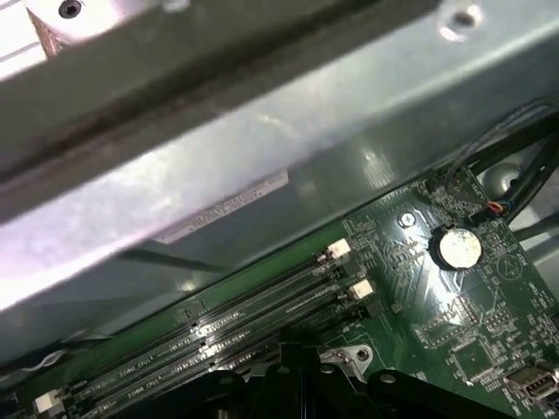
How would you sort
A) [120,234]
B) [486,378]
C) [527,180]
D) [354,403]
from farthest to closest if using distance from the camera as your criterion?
1. [527,180]
2. [486,378]
3. [354,403]
4. [120,234]

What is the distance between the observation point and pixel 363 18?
31mm

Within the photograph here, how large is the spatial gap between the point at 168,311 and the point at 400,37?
0.170 meters

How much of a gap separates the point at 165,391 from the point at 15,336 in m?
0.082

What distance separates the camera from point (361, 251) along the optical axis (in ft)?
0.579

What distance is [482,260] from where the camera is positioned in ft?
0.564

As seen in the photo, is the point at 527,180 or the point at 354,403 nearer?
the point at 354,403

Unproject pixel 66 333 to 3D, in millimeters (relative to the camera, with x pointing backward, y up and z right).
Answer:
(-142, -50, -88)

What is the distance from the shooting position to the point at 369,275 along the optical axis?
17.1cm

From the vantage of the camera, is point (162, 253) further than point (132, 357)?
No

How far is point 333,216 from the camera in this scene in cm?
17.5

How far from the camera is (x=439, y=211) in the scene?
17.8 cm

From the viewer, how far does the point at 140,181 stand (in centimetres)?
2.9

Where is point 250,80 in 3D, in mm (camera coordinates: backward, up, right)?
(-30, 12, -3)

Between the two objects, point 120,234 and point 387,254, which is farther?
point 387,254

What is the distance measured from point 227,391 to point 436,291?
120 mm

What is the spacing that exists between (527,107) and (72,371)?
240 mm

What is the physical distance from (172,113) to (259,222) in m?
0.079

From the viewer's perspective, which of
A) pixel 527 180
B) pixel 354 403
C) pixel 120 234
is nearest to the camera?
pixel 120 234

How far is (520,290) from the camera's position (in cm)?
16.9

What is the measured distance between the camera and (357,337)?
0.169 meters

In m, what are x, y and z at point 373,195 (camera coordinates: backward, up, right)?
(-0.177, 0.009, 0.048)

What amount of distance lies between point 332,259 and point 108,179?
0.145 meters
